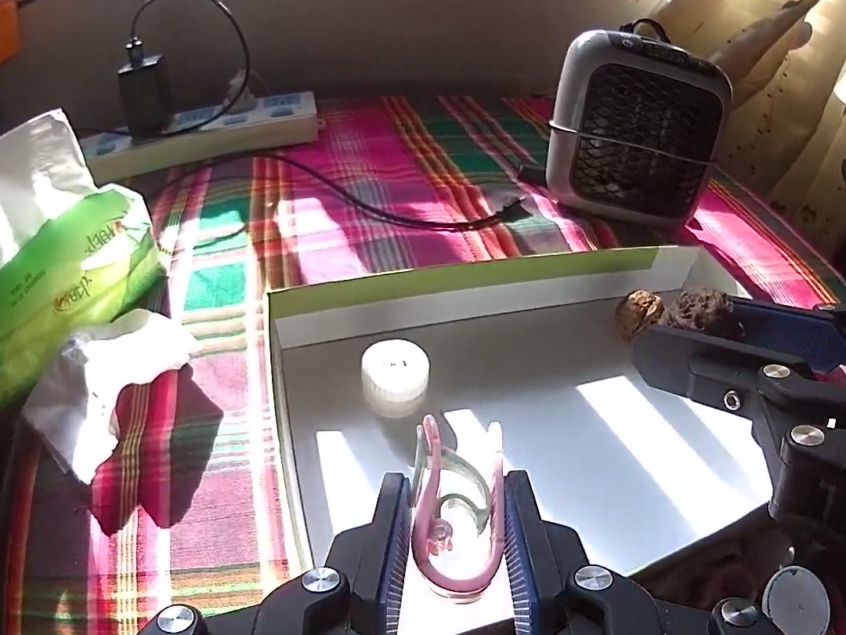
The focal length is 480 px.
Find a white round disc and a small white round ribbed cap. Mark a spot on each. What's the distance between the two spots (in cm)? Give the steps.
White round disc: at (799, 607), depth ≈ 12.3 cm
Small white round ribbed cap: at (395, 373), depth ≈ 19.0 cm
Offset in the image plane ≈ 16.8 cm
Depth offset = 19.0 - 12.3 = 6.7 cm
Straight-line distance = sqrt(offset in the image plane^2 + depth offset^2) = sqrt(16.8^2 + 6.7^2) = 18.1 cm
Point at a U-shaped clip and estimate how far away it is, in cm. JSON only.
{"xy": [458, 520], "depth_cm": 11.4}
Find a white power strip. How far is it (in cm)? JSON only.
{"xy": [204, 132], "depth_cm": 33.0}
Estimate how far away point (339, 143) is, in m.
0.38
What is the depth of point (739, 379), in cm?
10.3
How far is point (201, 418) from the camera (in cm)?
18.8
